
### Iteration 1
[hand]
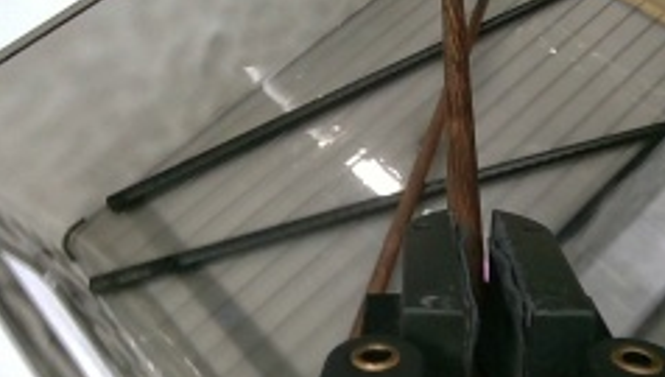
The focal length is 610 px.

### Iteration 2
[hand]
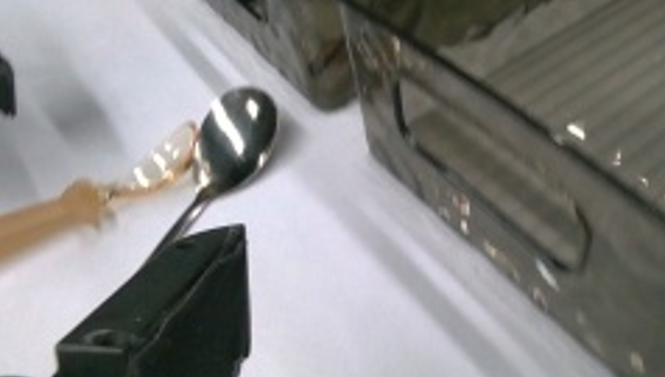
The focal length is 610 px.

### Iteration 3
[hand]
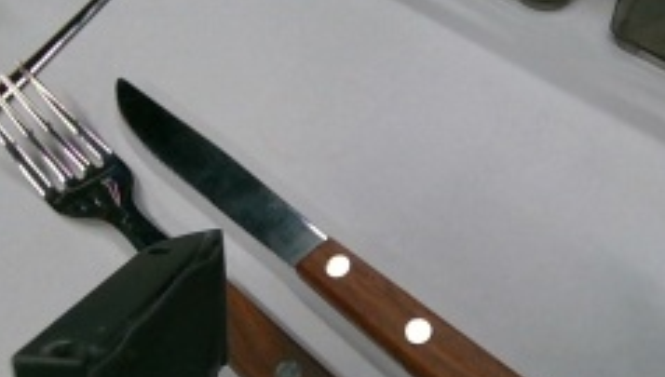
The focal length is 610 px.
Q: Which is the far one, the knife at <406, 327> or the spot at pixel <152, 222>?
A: the spot at pixel <152, 222>
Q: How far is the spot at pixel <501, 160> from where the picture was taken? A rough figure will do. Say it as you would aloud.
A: seven inches
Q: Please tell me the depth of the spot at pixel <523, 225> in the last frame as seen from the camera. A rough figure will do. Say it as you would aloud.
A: six inches
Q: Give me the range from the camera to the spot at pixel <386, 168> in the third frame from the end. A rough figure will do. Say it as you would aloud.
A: nine inches
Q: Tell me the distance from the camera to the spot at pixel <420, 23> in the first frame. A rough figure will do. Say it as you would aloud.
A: eleven inches
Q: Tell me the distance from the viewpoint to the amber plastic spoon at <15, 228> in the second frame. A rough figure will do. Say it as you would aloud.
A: ten inches
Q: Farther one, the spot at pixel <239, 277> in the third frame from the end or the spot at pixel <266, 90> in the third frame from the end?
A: the spot at pixel <266, 90> in the third frame from the end
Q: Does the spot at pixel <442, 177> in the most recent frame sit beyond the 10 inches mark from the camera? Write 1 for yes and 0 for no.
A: 0
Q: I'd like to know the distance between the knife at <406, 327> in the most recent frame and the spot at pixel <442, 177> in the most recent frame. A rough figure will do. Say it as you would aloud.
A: two inches
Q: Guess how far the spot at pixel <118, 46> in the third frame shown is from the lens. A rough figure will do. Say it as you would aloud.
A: ten inches
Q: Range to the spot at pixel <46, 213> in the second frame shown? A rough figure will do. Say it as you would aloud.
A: ten inches
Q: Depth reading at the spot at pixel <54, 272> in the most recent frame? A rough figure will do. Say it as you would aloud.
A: seven inches
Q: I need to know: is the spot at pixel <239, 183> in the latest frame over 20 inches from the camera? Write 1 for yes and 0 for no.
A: 0
